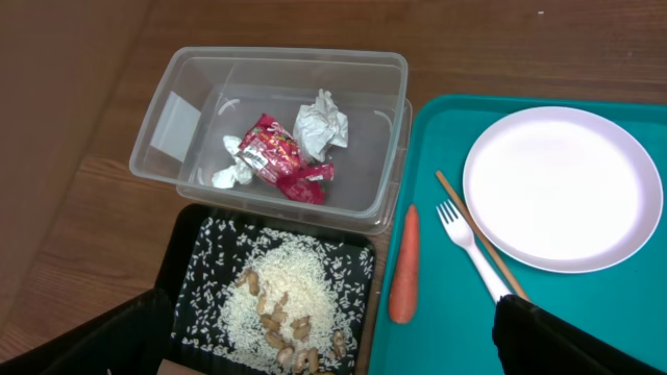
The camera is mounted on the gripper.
### To bring the red wrapper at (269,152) toward the orange carrot, should the gripper drag it rightward in the image?
yes

### If the gripper must avoid moving toward the red wrapper, should it shift right or left in the camera image?
right

### Which way should the black tray at (200,359) slide to reach the nearer side edge of the photo, left or right?
left

### In a horizontally flipped print of this photo, which half, right or left, should you tell a friend to check for the part of the teal tray at (610,301)?
left

